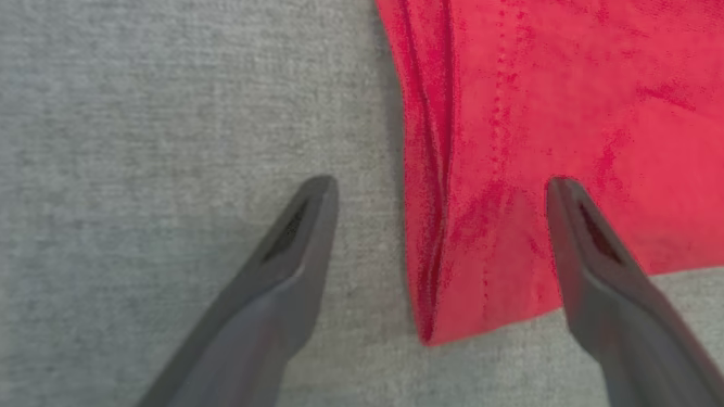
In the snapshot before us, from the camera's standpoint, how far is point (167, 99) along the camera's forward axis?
95 millimetres

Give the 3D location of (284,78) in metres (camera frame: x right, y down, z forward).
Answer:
(-0.014, -0.023, 0.099)

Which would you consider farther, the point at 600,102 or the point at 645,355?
the point at 600,102

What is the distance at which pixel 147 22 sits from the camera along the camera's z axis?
94 millimetres

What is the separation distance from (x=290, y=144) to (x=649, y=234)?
0.278ft

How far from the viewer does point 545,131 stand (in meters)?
0.111

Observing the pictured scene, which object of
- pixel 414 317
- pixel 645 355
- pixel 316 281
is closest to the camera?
pixel 645 355

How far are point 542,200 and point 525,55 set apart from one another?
0.031 metres

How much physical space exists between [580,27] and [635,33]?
16 millimetres

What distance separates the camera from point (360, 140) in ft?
0.337

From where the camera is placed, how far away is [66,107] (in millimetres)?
93

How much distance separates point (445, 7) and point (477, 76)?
15 millimetres

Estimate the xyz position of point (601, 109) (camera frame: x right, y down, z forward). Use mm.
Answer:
(55, -21, 114)

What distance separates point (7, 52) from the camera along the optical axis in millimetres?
90

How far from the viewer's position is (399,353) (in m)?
0.111

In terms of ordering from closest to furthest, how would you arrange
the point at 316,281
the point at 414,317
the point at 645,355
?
the point at 645,355 < the point at 316,281 < the point at 414,317

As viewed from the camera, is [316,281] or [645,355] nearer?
[645,355]

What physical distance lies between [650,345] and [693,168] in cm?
6.8

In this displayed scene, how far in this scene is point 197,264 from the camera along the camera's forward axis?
9.9 cm

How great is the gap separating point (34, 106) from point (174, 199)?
0.026m

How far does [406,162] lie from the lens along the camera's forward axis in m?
0.105

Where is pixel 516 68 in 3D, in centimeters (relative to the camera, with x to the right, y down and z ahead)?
(3.2, -2.8, 10.6)

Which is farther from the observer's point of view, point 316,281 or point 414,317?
point 414,317
